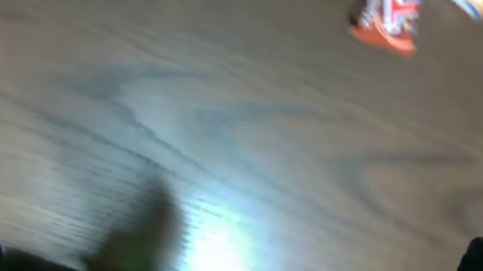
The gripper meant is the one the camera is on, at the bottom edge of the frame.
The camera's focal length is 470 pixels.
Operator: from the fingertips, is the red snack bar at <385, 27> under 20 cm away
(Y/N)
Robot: N.
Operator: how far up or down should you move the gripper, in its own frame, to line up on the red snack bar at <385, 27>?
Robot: Down by 2.8 cm.
